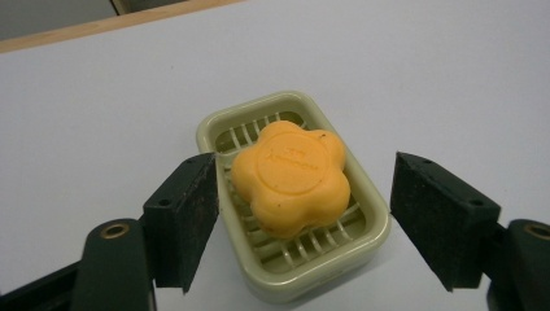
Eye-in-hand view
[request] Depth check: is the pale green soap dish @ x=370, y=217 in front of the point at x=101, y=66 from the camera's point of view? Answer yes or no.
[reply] yes
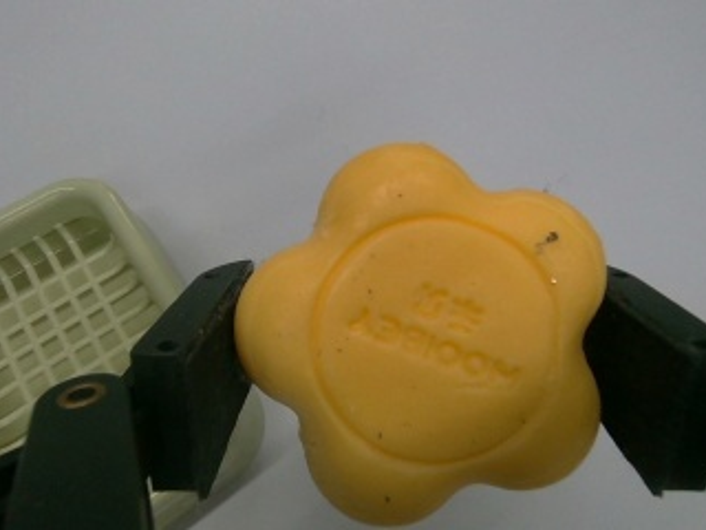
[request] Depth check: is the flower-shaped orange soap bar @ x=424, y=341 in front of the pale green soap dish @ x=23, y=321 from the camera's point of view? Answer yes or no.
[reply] yes
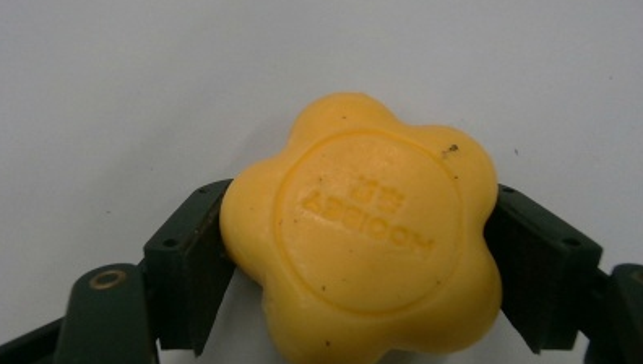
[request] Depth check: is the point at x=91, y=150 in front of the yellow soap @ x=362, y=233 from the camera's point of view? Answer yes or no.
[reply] no
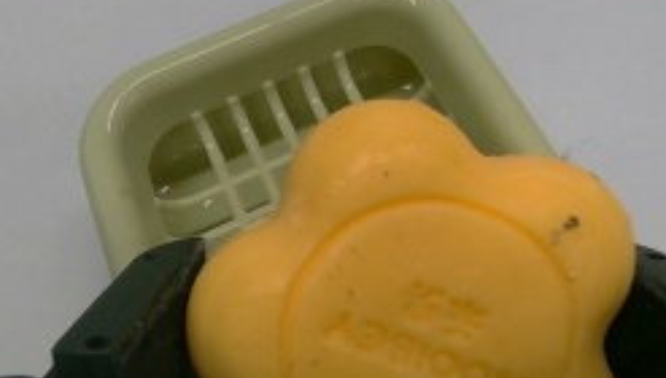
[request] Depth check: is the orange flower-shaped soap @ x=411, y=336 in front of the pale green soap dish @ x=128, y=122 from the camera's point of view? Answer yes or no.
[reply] yes
